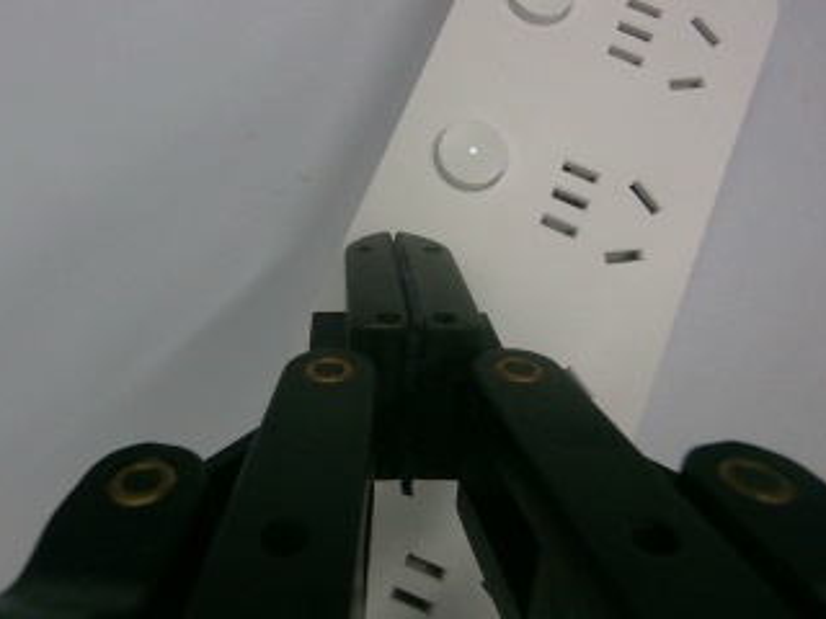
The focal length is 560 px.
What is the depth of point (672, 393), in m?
0.142
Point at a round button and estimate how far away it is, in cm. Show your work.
Pixel: (473, 153)
Opposite edges: (437, 156), (507, 156)
Size in the image = 507 - 437 = 70 px
Actual size ≈ 1.5 cm
Depth = focal length · actual size / size in the image = 560 · 1.5 / 70 = 12.0 cm
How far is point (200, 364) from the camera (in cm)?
13.9
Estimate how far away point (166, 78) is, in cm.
15.2
